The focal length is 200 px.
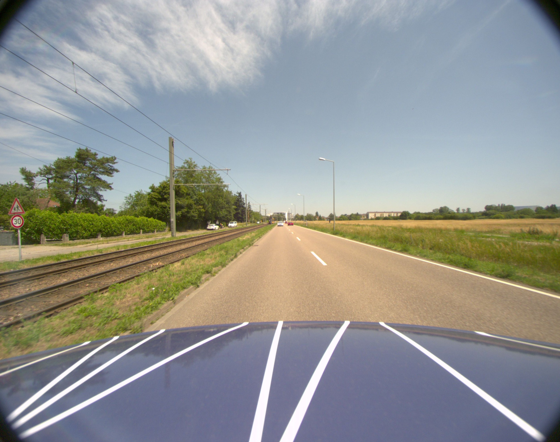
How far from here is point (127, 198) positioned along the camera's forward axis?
207 ft

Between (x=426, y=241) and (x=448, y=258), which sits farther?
(x=426, y=241)

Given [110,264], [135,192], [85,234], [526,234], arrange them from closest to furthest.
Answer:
[110,264] < [526,234] < [85,234] < [135,192]

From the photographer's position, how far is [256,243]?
15.2 metres

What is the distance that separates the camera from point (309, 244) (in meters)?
13.5

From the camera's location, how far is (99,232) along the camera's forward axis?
20935 millimetres

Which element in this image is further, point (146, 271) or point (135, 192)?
point (135, 192)

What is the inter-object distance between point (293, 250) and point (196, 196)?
36.3 m

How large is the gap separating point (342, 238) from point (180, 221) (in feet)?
102

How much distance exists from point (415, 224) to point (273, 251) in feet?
94.3

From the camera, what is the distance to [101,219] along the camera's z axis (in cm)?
2118

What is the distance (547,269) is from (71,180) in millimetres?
55513

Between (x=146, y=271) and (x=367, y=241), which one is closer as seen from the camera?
(x=146, y=271)

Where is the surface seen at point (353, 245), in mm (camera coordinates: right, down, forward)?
(4558, 1411, 12287)

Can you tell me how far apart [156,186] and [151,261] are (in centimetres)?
3027

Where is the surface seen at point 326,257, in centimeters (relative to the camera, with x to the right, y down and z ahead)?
(206, 153, 883)

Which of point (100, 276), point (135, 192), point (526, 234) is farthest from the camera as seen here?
point (135, 192)

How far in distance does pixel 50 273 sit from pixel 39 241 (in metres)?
15.3

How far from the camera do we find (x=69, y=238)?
1808 centimetres

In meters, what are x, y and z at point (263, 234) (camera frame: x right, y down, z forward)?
(-2.00, 1.33, 22.64)

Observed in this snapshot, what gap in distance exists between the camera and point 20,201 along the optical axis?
1408 inches

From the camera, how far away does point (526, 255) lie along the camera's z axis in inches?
242

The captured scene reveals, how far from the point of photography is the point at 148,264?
9317 mm
